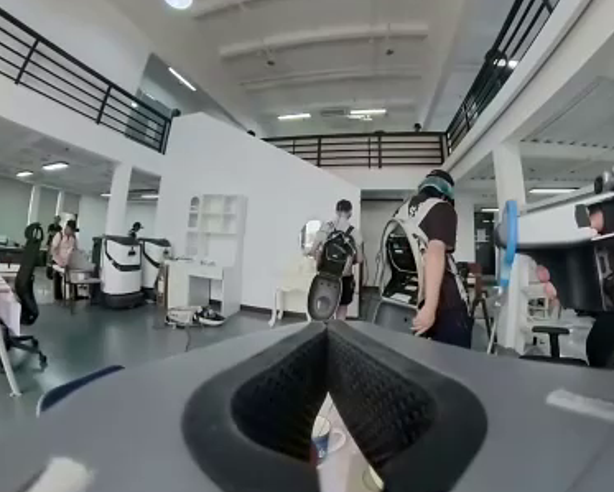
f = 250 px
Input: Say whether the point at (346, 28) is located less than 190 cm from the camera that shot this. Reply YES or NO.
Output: NO
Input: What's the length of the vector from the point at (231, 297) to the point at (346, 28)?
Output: around 6120 mm
